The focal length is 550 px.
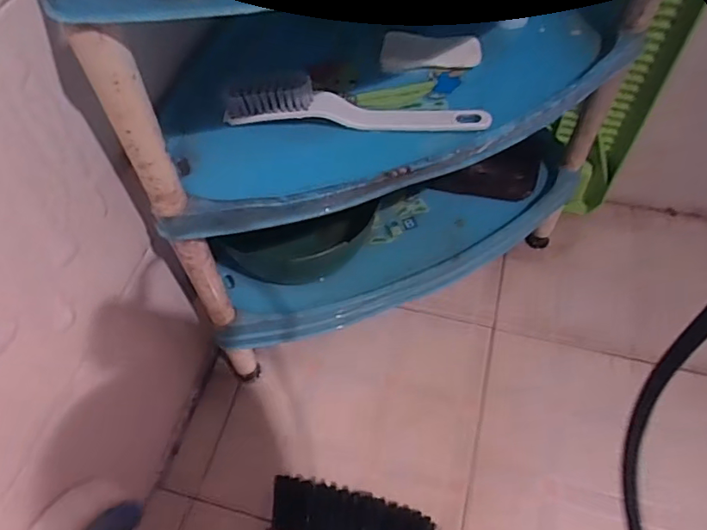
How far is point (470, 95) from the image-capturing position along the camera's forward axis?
1.672 feet

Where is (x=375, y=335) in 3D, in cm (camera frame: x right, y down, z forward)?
(2.9, 9.4, 74.2)

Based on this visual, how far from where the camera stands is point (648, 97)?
66.1 centimetres

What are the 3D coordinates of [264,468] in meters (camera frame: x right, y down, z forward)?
(-0.105, 0.241, 0.657)

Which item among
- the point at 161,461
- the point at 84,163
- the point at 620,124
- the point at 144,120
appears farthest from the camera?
the point at 620,124

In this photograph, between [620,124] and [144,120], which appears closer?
[144,120]

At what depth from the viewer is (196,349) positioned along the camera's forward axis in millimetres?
683

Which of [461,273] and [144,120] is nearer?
[144,120]

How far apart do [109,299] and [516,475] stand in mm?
461

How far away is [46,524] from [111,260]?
22.4 centimetres

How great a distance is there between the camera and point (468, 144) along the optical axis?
467mm

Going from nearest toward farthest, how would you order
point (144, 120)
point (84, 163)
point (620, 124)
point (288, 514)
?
point (144, 120) < point (84, 163) < point (288, 514) < point (620, 124)

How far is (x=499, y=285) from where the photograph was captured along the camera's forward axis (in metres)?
0.78

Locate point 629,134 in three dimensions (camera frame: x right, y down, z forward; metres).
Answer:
(0.352, -0.167, 0.708)

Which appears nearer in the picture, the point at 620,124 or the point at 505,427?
the point at 505,427

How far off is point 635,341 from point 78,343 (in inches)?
24.89

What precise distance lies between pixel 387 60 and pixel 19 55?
31.0cm

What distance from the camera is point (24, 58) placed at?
343mm

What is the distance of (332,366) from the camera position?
0.72 meters

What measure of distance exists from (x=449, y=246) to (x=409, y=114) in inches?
7.85

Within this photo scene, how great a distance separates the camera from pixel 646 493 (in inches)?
26.15

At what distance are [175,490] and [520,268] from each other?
0.54 metres

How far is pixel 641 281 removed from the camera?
711 millimetres
